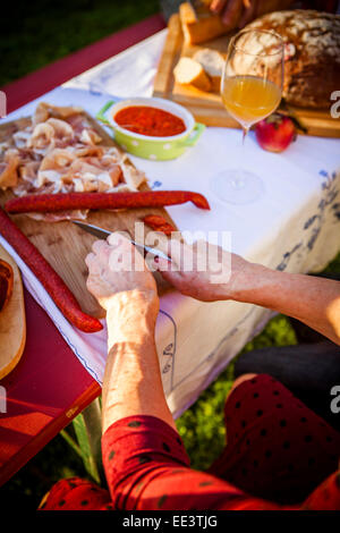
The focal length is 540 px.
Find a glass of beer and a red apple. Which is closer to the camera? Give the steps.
Glass of beer: at (249, 102), depth ≈ 70.3 cm
Red apple: at (275, 133), depth ≈ 83.6 cm
Depths: 70.3 < 83.6
Answer: glass of beer
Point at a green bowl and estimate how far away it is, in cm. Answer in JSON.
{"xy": [146, 141], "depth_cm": 79.2}
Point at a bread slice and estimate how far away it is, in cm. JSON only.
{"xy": [211, 65], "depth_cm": 93.0}
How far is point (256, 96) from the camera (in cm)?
70.3
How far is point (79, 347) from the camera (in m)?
0.612
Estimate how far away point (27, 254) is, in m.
0.655
